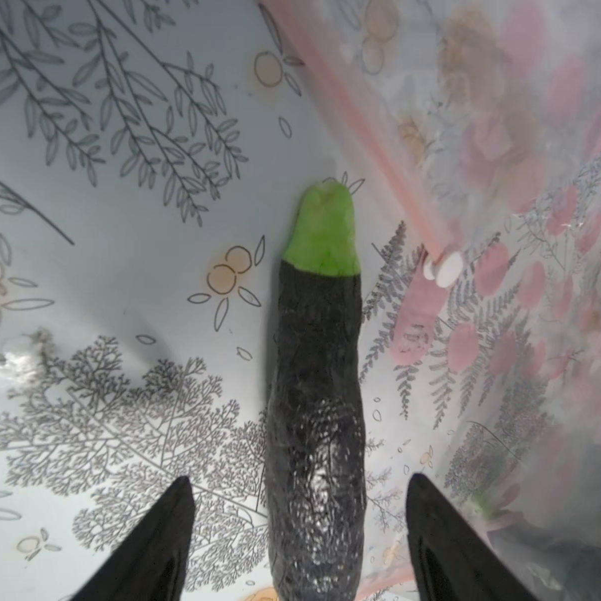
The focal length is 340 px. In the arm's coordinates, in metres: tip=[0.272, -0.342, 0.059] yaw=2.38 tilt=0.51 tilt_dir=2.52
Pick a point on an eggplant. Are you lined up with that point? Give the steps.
Eggplant: at (317, 390)
Spot straight below the gripper: (245, 403)
Gap right in the image ≈ 0.015 m
Gap up in the image ≈ 0.017 m
Image right, in the arm's axes = (cos(yaw), sin(yaw)) = (cos(2.38), sin(2.38)) = (-0.724, 0.690)
Image up, in the arm's axes = (-sin(yaw), cos(yaw)) = (-0.690, -0.724)
Move = gap right × image right + gap up × image up = 0.015 × (-0.724, 0.690) + 0.017 × (-0.690, -0.724) = (-0.023, -0.002) m
Target = tip + move = (0.272, -0.342) + (-0.023, -0.002) = (0.249, -0.344) m
Distance to move = √((-0.023)² + (-0.002)²) = 0.023 m
Lined up (within 0.02 m)? 0.023 ≥ 0.02, so no
